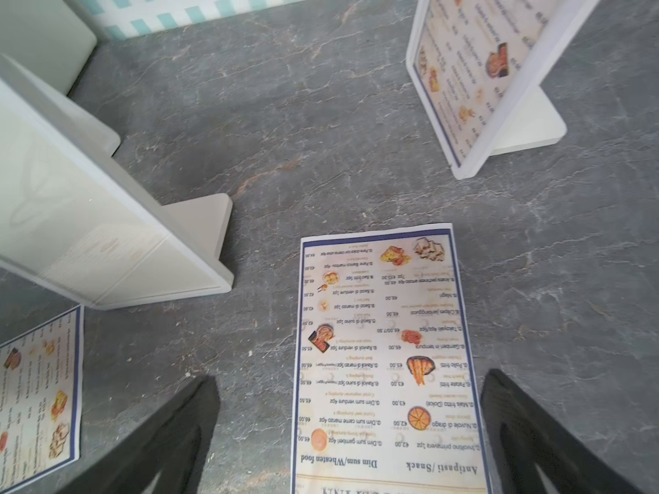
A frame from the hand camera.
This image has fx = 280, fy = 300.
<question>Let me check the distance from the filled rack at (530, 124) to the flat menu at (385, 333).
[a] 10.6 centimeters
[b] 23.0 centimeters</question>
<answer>[b]</answer>
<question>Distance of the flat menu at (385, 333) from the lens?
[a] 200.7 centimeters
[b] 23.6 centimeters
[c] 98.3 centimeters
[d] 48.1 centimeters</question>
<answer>[b]</answer>
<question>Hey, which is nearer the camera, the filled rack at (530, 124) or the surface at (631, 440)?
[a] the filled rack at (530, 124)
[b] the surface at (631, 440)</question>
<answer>[b]</answer>
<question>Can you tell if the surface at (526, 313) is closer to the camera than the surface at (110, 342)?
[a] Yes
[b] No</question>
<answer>[a]</answer>
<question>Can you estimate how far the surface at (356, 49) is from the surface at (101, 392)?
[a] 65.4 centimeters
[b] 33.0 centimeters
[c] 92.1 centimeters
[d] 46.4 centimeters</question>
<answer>[d]</answer>
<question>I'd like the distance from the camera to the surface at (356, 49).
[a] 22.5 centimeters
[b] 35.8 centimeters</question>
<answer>[b]</answer>
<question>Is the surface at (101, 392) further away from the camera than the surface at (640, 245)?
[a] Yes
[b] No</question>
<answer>[a]</answer>
